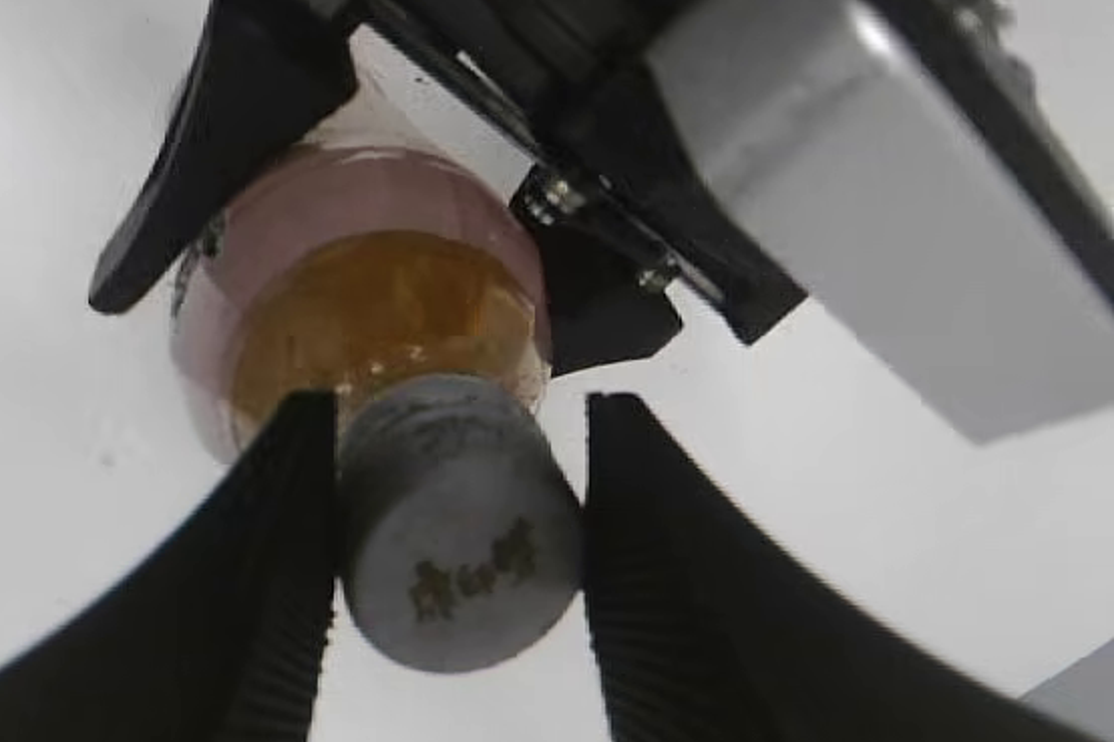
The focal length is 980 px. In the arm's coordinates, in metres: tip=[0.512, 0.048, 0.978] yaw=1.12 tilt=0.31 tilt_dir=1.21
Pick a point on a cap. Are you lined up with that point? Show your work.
Cap: pixel (461, 555)
Going straight down, the gripper lands at: (465, 473)
Gap right in the picture ≈ -0.004 m
Gap up in the picture ≈ -0.003 m
Picture right, in the arm's axes = (cos(yaw), sin(yaw)) = (cos(1.12), sin(1.12)) = (0.436, 0.900)
Picture up, in the arm's axes = (-sin(yaw), cos(yaw)) = (-0.900, 0.436)
Move = gap right × picture right + gap up × picture up = -0.004 × (0.436, 0.900) + (-0.003) × (-0.900, 0.436) = (0.001, -0.005) m
New position = tip + move = (0.512, 0.048) + (0.001, -0.005) = (0.513, 0.043) m
Length of the move = √(0.001² + (-0.005)²) = 0.005 m
Lined up (within 0.02 m)? 0.005 < 0.02, so yes
